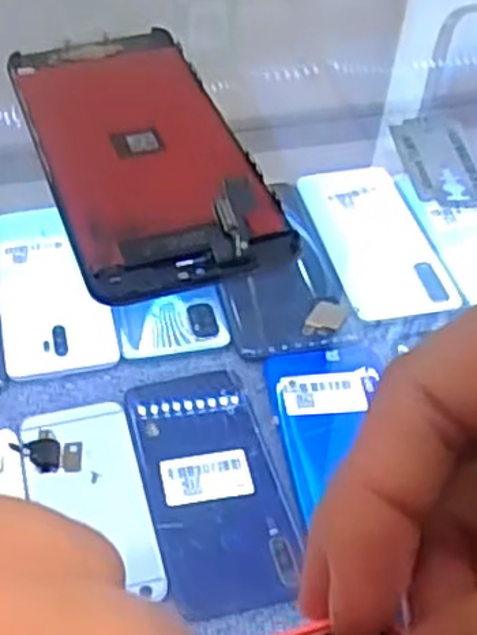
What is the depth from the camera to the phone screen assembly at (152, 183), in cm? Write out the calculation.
Opposite edges: (104, 39), (196, 288)
Real size across the line of sight ≈ 7.6 cm
Apparent size = √((196 - 104)² + (288 - 39)²) = 265 px
Focal length ≈ 840 px
Distance from the camera = focal length · real size / apparent size = 840 · 7.6 / 265 = 24.1 cm
